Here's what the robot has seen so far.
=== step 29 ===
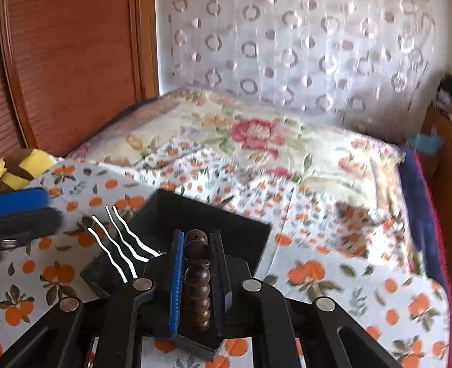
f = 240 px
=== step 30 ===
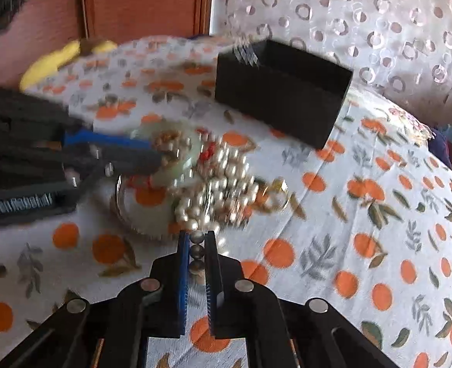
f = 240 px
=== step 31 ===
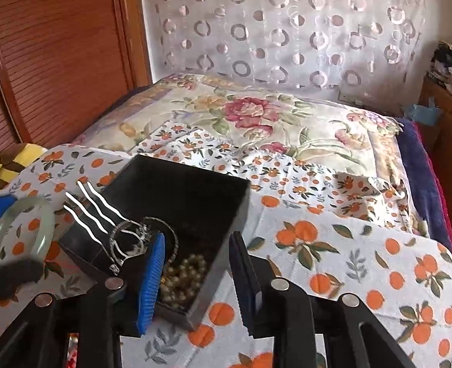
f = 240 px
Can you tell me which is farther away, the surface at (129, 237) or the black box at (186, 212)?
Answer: the black box at (186, 212)
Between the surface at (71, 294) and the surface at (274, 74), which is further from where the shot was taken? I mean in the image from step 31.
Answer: the surface at (274, 74)
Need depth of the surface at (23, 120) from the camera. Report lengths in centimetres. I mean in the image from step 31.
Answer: 62.2 cm
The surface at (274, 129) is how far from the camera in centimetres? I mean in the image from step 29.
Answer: 109.1 cm
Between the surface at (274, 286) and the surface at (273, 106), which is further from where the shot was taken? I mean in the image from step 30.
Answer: the surface at (273, 106)
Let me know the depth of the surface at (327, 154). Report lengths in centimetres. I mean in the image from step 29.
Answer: 95.6 cm
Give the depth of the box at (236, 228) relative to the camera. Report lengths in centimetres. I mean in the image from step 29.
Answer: 22.8 cm
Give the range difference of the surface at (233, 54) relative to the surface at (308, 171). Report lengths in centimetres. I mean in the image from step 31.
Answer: 107.3 cm
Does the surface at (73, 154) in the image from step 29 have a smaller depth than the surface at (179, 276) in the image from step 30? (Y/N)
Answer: N
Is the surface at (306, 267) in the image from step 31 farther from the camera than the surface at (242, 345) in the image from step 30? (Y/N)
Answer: Y
